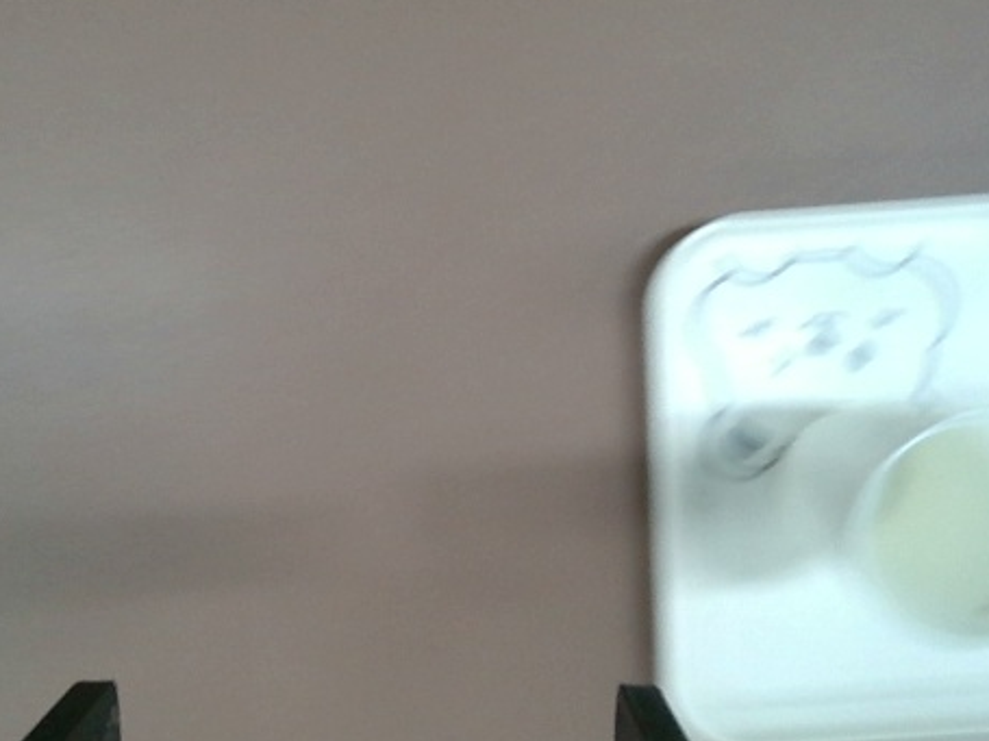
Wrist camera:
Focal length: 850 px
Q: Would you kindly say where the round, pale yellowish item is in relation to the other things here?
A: The round, pale yellowish item is on the white tray, next to a line drawing of a face.
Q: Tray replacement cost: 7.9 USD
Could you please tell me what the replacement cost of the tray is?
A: The replacement cost of the tray is 7.9 USD.
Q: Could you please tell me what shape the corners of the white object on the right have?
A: The corners of the white object are rounded.
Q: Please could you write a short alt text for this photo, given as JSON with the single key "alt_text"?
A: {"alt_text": "A blurry view of a white tray with a cartoon face drawing and a round pale item on it, on a plain brownish surface, with two dark gripper tips at the bottom edge."}
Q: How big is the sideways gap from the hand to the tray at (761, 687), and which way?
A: right: 15.4 cm
